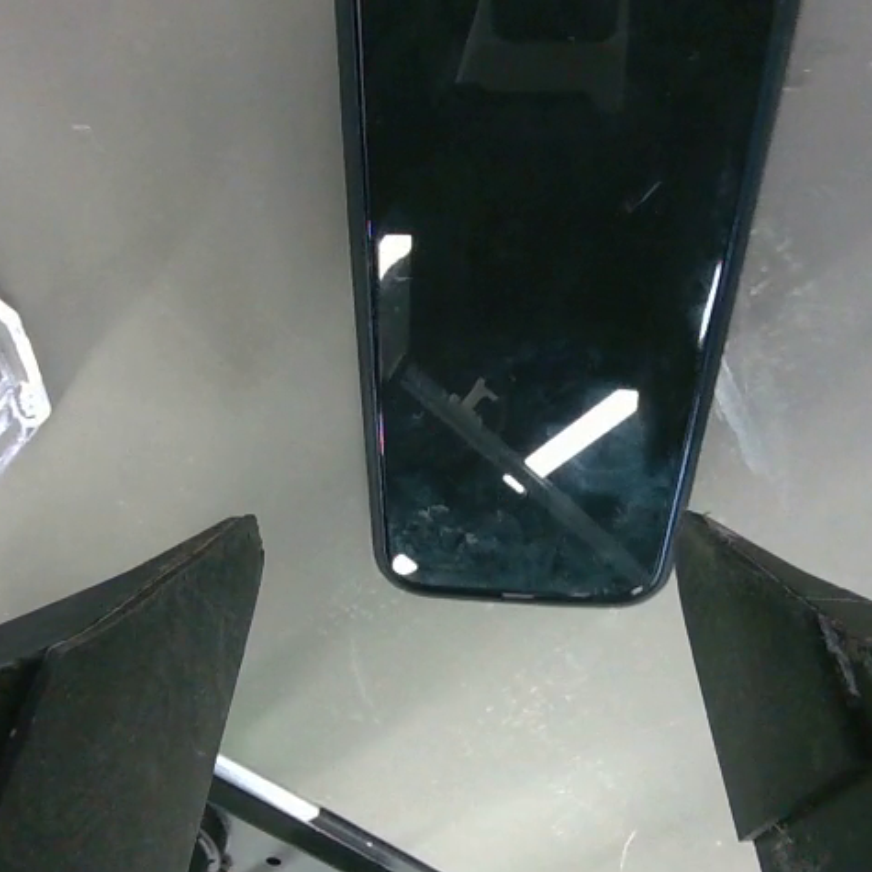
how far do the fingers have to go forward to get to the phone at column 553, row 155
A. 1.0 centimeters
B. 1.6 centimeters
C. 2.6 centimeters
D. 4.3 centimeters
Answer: D
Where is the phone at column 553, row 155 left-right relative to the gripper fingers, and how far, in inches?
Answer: 0.6 inches right
